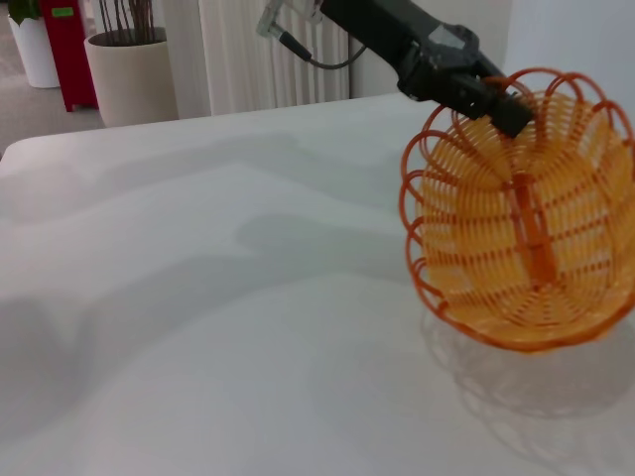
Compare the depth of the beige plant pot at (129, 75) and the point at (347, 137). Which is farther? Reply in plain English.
In this photo, of the beige plant pot at (129, 75) and the point at (347, 137), the more distant one is the beige plant pot at (129, 75).

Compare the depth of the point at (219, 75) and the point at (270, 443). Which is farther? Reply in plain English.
In this photo, of the point at (219, 75) and the point at (270, 443), the more distant one is the point at (219, 75).

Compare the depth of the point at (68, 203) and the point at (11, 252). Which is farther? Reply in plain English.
In this photo, of the point at (68, 203) and the point at (11, 252), the more distant one is the point at (68, 203).

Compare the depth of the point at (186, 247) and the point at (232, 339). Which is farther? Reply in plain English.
In this photo, of the point at (186, 247) and the point at (232, 339), the more distant one is the point at (186, 247).

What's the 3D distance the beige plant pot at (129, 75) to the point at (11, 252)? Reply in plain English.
The segment joining the beige plant pot at (129, 75) and the point at (11, 252) has a length of 164.5cm.

